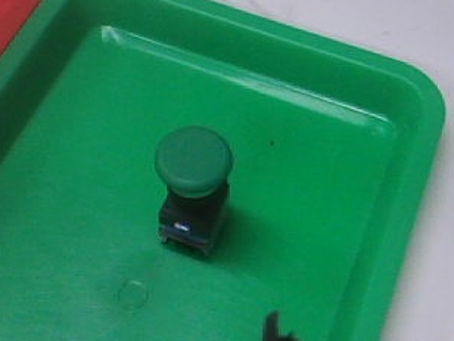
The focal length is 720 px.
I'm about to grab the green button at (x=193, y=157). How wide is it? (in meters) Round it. ~0.04 meters.
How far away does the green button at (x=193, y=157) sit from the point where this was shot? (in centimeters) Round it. ~35 centimeters.
